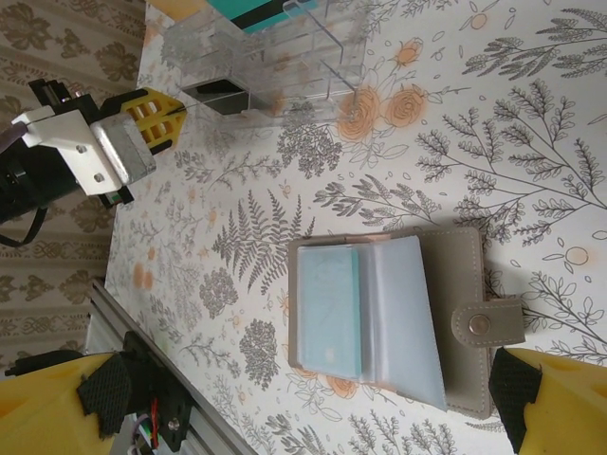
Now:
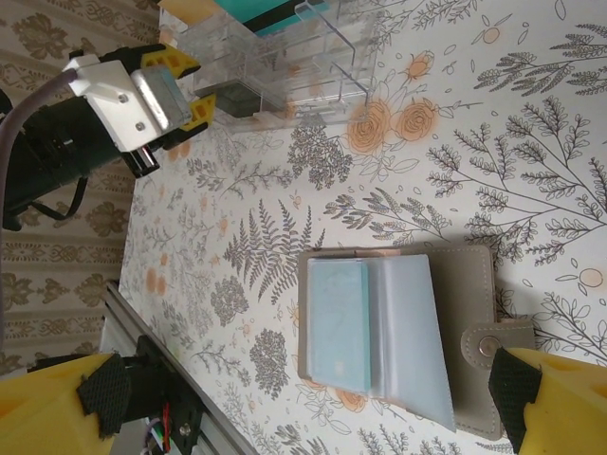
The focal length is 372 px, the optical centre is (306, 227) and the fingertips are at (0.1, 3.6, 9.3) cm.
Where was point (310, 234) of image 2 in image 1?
[300, 223]
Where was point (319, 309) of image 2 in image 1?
[309, 297]
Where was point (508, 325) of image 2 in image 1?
[497, 303]
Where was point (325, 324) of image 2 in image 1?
[316, 312]
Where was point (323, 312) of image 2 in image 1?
[314, 300]
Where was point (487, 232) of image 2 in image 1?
[476, 215]
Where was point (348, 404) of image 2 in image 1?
[339, 391]
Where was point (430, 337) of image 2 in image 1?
[421, 321]
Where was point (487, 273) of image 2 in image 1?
[476, 254]
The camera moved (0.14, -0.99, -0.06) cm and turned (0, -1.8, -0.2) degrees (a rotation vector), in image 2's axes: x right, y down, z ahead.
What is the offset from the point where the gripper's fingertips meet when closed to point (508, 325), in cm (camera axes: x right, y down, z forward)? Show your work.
Match in image 1: (497, 303)
Lens distortion: small
With the camera's turn undone = (497, 303) rotated by (0, 1.8, 0.2) degrees = (512, 305)
Parallax in y = 305 - 325 = -20 px
Pixels from centre = 305 - 227 = 78 px
Depth = (focal length · move down - pixels from centre · move ahead) / parallax = (372 · (-0.99) - 78 · (-0.06)) / (-20) = (-368.28 - (-4.68)) / (-20) = -363.6 / (-20) = 18.2 cm
Right of the camera ≈ 10.1 cm
Down from the camera ≈ 4.9 cm
Offset = (right, down, depth) - fingertips = (10.1, 4.9, 18.2) - (0.1, 3.6, 9.3) = (10.0, 1.3, 8.9) cm
Is that point where the fingertips would close? no
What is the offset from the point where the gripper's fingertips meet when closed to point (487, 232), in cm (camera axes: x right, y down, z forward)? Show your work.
Match in image 1: (476, 215)
Lens distortion: small
With the camera's turn undone = (476, 215) rotated by (0, 1.8, 0.2) degrees = (490, 215)
Parallax in y = 215 - 232 = -17 px
Pixels from centre = 215 - 227 = -12 px
Depth = (focal length · move down - pixels from centre · move ahead) / parallax = (372 · (-0.99) - (-12) · (-0.06)) / (-17) = (-368.28 - 0.72) / (-17) = -369 / (-17) = 21.7 cm
Right of the camera = (x - centre x) · depth / focal length = (487 - 306) · 21.7 / 372 = 10.6 cm
Down from the camera = (y - centre y) · depth / focal length = (232 - 227) · 21.7 / 372 = 0.3 cm
Offset = (right, down, depth) - fingertips = (10.6, 0.3, 21.7) - (0.1, 3.6, 9.3) = (10.5, -3.3, 12.4) cm
Is that point where the fingertips would close? no
